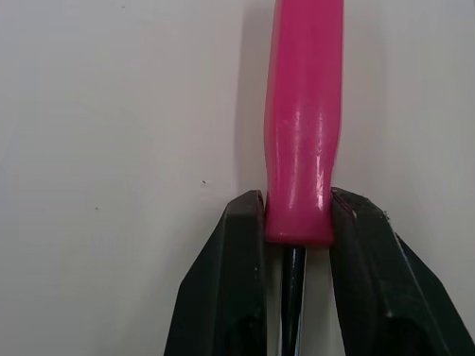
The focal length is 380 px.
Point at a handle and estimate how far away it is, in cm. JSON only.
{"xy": [304, 82], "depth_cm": 9.4}
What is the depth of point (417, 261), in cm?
7.0
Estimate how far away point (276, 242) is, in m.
0.085
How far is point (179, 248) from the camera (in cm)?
9.8
